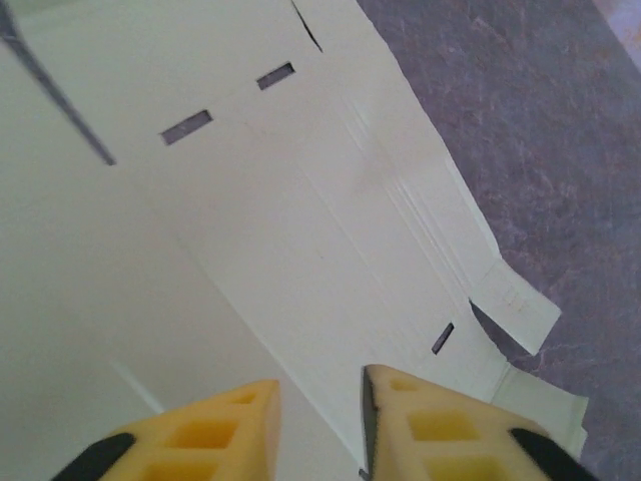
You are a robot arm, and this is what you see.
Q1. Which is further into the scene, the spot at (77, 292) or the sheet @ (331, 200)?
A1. sheet @ (331, 200)

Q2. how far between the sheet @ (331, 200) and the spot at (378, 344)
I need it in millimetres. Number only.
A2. 66

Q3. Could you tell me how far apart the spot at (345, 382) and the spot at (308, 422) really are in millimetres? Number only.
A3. 22

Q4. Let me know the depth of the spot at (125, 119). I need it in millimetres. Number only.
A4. 127

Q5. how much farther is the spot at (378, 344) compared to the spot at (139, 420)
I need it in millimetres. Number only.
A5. 55

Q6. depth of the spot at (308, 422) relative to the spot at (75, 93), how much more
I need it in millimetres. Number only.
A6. 31

